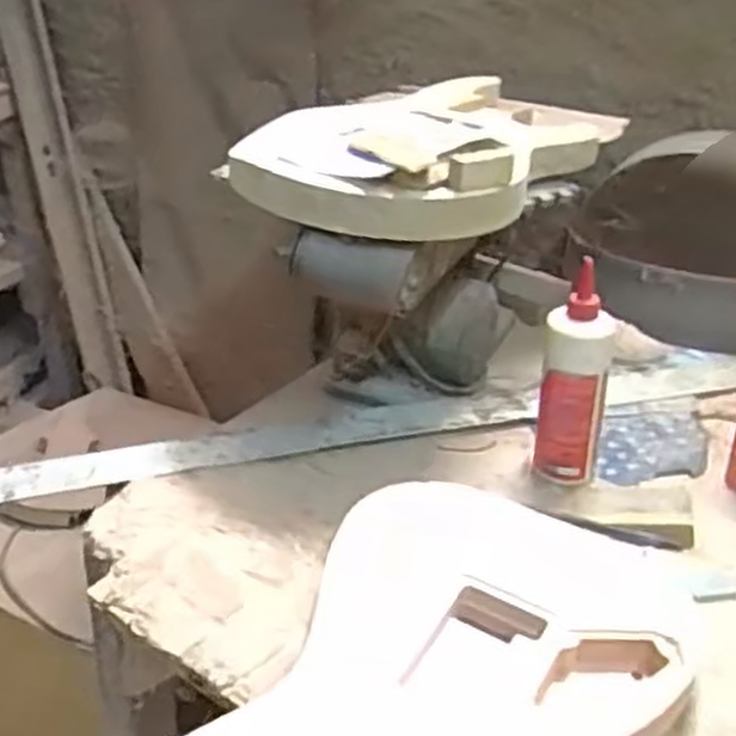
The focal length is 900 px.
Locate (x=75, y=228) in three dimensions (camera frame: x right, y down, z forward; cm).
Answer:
(-59.4, -28.3, 179.2)

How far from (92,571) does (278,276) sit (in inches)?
37.82

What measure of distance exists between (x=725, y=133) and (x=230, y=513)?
2.891ft

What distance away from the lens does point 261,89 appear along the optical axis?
155.9cm

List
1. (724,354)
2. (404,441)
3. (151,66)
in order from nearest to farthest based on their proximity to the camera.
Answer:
(404,441), (724,354), (151,66)

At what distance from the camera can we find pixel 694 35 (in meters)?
1.262

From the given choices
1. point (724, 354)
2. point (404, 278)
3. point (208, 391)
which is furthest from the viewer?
point (208, 391)

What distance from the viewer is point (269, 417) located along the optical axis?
1.025 m

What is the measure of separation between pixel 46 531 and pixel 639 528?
3.033 ft

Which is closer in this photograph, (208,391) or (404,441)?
(404,441)

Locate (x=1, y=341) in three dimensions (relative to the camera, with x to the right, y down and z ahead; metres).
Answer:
(-0.822, -0.060, 1.983)

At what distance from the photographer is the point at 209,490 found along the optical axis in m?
0.940

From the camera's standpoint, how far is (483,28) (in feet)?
4.440

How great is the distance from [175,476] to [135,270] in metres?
0.975

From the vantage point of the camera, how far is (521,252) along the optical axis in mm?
1473

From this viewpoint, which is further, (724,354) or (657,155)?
(657,155)

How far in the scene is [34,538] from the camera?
1.394 m

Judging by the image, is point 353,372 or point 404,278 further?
point 353,372

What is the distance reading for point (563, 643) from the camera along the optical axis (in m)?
0.721

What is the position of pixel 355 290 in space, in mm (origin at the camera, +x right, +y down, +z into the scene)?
(-13, -75, 869)

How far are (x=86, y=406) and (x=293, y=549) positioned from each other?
106.8cm

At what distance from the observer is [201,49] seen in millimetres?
1556

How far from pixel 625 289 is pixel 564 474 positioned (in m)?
0.366
